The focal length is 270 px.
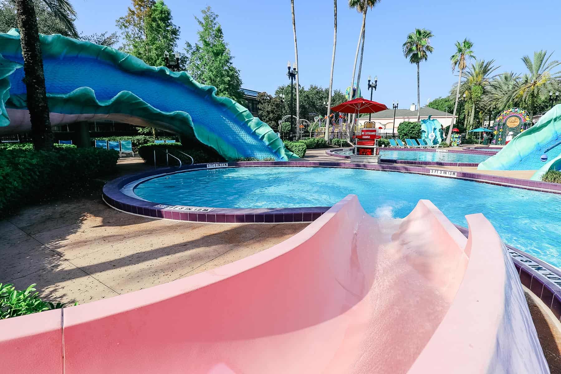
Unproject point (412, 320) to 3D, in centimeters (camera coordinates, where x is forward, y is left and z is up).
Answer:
(238, -115, -116)

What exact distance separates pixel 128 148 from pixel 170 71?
26.0ft

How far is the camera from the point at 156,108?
1298 centimetres

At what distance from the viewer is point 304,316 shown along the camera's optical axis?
225cm

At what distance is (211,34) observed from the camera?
2698 centimetres

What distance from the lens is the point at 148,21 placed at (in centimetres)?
2478

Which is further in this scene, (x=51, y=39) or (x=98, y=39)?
(x=98, y=39)

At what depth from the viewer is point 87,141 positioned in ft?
44.8

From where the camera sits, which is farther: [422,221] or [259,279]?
[422,221]

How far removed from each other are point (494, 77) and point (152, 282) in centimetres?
5200

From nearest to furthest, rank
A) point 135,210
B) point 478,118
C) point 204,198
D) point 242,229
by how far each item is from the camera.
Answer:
1. point 242,229
2. point 135,210
3. point 204,198
4. point 478,118

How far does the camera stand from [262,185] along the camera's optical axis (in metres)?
11.0

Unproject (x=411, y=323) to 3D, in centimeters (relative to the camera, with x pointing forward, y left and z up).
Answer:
(235, -112, -117)

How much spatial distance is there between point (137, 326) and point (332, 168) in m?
13.6

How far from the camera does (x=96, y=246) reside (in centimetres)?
405

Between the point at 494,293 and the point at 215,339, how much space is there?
150 centimetres

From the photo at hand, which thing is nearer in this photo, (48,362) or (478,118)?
(48,362)

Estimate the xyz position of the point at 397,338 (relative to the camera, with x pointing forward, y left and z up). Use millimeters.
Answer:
(2209, -942, -1215)

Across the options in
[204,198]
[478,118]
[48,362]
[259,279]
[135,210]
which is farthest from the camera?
[478,118]

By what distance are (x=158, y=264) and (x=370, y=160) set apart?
14628mm

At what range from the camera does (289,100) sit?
54.8 metres

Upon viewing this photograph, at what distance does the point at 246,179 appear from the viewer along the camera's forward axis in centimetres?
1211

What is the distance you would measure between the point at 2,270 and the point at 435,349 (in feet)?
15.0
